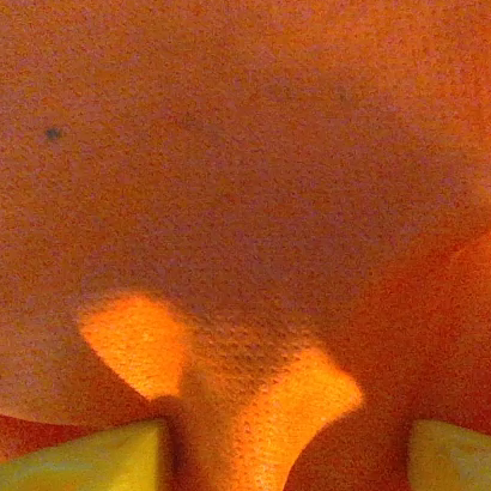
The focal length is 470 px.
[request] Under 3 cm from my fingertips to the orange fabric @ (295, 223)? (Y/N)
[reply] N
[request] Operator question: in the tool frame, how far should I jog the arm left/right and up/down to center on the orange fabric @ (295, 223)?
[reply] 0.1 cm to the right; 4.3 cm up
